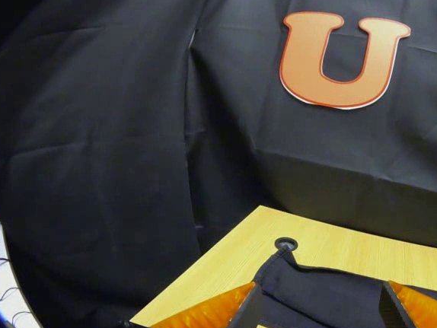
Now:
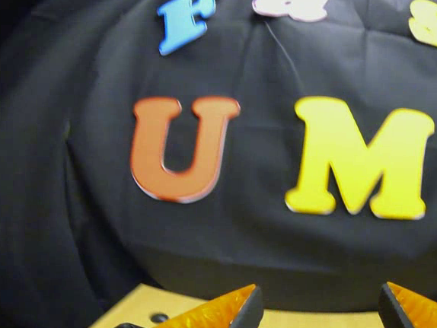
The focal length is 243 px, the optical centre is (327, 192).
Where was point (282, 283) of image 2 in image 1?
[434, 208]
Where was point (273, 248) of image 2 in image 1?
[434, 177]
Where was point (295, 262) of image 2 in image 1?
out of view
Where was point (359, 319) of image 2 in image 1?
out of view
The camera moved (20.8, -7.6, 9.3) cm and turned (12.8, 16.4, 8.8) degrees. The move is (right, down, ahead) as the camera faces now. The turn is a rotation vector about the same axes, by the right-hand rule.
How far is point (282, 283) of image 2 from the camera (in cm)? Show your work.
Match in image 1: (434, 208)
Lens distortion: too large to triangulate
Depth ≈ 52.0 cm
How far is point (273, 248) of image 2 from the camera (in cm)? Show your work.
Match in image 1: (434, 177)
Lens distortion: too large to triangulate
Depth ≈ 50.1 cm
